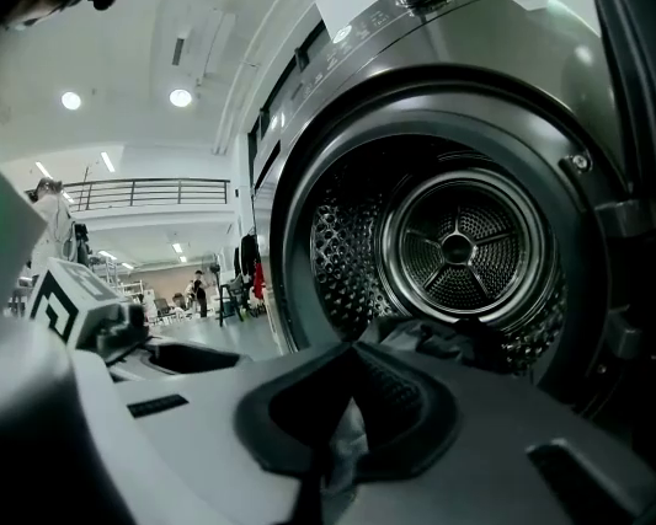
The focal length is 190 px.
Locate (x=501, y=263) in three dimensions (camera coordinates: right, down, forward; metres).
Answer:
(0.494, 0.012, 0.400)

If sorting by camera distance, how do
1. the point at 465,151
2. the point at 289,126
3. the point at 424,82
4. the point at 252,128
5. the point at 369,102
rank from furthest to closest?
1. the point at 252,128
2. the point at 465,151
3. the point at 289,126
4. the point at 369,102
5. the point at 424,82

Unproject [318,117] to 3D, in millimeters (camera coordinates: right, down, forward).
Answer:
(-17, -183, 198)

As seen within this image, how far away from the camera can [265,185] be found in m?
0.348

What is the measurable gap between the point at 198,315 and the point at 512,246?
17.077 feet

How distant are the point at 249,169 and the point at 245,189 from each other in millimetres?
587

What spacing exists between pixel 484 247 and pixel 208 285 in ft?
16.477

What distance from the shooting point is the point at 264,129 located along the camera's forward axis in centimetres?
352.9

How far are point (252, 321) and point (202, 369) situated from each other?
2817mm

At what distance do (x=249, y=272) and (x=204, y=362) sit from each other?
3.147 meters

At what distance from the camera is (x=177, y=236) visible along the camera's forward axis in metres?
4.346

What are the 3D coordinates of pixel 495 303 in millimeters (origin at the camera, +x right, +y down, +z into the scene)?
(493, 132, 421)

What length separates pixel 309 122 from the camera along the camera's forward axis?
209 millimetres

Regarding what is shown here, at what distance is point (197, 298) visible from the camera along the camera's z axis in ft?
12.817

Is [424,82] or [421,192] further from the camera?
[421,192]

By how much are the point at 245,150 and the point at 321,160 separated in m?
5.055

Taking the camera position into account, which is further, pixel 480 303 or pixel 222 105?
pixel 222 105

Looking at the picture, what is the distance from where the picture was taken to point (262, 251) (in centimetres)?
40.5

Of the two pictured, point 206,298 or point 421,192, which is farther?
point 206,298

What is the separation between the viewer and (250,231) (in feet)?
11.835

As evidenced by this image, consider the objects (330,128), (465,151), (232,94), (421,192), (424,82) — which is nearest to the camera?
(424,82)

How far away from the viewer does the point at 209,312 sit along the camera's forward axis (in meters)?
3.942

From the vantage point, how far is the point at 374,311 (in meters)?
0.616
